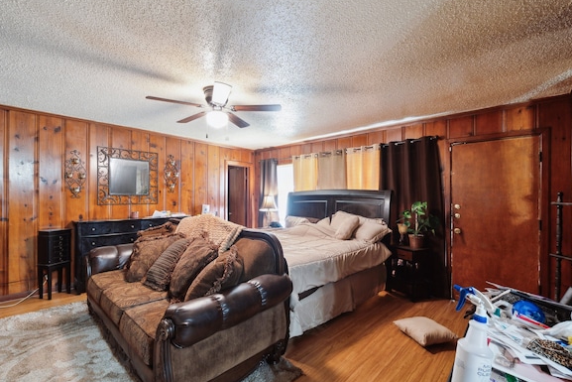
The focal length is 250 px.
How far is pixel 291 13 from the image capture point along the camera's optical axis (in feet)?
5.29

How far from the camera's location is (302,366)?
2002 millimetres

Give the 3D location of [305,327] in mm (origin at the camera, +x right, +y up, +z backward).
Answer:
(186, -1327, -2431)

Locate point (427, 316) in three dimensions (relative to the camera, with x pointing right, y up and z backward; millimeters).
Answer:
(1629, -1447, -2956)

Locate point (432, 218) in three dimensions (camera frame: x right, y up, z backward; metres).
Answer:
(2.04, -0.39, -3.62)

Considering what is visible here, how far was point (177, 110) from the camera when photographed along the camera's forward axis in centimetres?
337

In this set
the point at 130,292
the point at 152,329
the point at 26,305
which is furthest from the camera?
the point at 26,305

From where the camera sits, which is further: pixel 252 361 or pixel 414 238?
pixel 414 238

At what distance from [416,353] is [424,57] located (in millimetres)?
2507

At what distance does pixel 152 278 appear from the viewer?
222 cm

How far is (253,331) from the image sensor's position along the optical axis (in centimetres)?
174

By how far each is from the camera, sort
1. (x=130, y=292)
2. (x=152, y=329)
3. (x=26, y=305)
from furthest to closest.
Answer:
1. (x=26, y=305)
2. (x=130, y=292)
3. (x=152, y=329)

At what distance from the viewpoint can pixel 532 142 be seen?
3.12 metres

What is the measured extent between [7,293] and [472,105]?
6.42 meters

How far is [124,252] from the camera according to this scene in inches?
110

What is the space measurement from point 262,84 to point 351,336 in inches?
105

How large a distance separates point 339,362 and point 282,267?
93 cm

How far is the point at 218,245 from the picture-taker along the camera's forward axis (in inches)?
85.9

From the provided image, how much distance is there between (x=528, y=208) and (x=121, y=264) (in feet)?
15.5

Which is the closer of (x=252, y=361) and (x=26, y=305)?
(x=252, y=361)

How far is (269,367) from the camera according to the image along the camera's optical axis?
1.97 meters

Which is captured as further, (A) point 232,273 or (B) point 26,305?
(B) point 26,305

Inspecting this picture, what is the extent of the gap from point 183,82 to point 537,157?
4025 mm
